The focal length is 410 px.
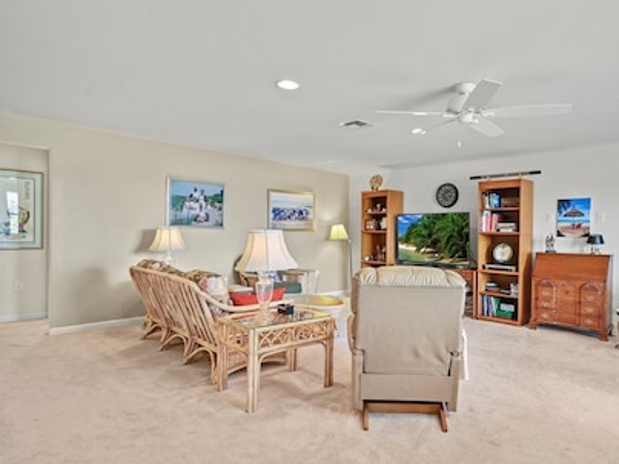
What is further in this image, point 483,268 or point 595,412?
point 483,268

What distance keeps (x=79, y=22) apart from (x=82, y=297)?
3416 millimetres

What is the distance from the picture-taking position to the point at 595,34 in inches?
83.1

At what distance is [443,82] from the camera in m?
2.91

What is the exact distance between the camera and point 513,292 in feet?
16.4

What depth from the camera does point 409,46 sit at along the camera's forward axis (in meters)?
2.44

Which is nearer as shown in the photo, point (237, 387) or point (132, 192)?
point (237, 387)

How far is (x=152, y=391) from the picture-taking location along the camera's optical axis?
3114 millimetres

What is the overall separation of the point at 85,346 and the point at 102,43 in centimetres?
292

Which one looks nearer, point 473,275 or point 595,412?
point 595,412

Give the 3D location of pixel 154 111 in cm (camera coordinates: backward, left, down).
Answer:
(-421, 141, -112)

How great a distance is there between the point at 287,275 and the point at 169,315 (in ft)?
8.25

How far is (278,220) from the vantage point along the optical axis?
6.77 metres

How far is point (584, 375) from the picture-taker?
309cm

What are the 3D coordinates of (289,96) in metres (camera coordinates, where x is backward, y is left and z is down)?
(-3.51, 0.13, -1.11)

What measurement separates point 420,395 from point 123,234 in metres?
4.19

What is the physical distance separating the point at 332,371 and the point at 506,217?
142 inches

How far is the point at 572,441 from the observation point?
209cm

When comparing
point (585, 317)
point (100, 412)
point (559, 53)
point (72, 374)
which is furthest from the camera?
point (585, 317)

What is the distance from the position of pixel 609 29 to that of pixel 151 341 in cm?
458

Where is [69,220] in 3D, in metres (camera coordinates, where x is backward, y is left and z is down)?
(-5.00, 2.55, -0.11)

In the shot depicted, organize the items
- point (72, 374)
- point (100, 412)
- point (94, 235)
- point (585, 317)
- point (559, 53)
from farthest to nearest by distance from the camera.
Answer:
point (94, 235) → point (585, 317) → point (72, 374) → point (100, 412) → point (559, 53)

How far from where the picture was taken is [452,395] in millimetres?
2351
